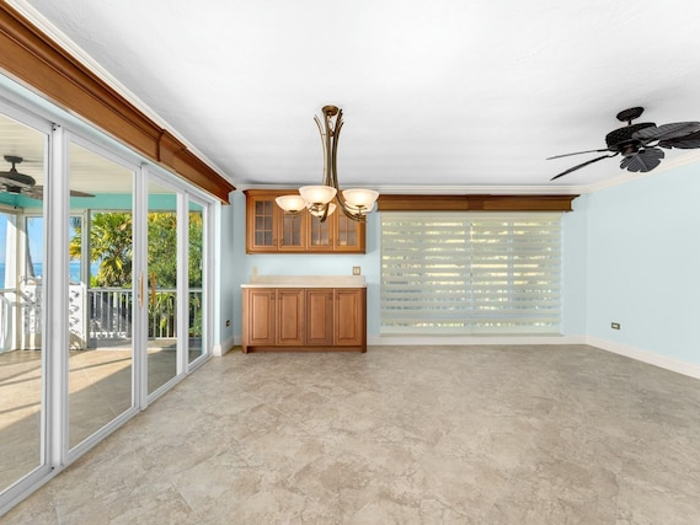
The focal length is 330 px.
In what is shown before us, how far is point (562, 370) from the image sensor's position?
3997 millimetres

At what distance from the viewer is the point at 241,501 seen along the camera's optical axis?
175 centimetres

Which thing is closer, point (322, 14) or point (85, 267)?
point (322, 14)

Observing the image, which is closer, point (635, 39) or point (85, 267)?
point (635, 39)

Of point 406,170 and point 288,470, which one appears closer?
point 288,470

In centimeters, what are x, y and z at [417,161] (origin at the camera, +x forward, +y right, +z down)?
(392, 80, -120)

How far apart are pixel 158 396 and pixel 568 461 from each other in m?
3.34

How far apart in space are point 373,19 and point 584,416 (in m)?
3.33

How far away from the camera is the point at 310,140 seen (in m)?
3.19

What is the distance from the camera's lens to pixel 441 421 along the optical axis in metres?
2.69

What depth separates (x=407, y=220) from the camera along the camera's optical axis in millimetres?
5251

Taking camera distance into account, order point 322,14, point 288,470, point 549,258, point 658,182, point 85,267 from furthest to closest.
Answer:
point 549,258
point 658,182
point 85,267
point 288,470
point 322,14

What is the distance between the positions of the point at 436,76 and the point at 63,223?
2.50m

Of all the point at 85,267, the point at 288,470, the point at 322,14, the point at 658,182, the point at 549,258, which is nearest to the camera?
the point at 322,14

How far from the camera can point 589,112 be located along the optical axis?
2.66 m

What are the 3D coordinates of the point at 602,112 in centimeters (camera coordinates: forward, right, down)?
(265, 200, -120)

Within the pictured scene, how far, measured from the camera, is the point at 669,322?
4.08 meters

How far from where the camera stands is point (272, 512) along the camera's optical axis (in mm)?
1679

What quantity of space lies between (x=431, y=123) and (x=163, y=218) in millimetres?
2723

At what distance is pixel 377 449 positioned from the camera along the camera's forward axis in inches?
88.9

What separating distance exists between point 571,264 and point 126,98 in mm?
6058

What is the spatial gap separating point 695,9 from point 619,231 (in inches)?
154

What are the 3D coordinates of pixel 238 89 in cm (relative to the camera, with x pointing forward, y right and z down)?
(224, -77, -120)
